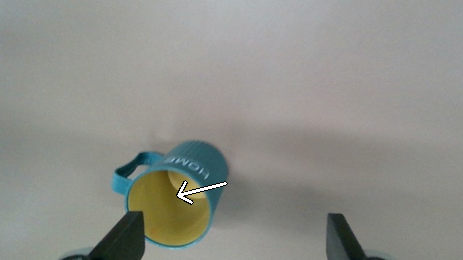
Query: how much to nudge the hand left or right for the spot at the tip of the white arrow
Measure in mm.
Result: Left: 85 millimetres.
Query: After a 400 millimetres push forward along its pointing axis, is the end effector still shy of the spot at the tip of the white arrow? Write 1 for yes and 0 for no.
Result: 0
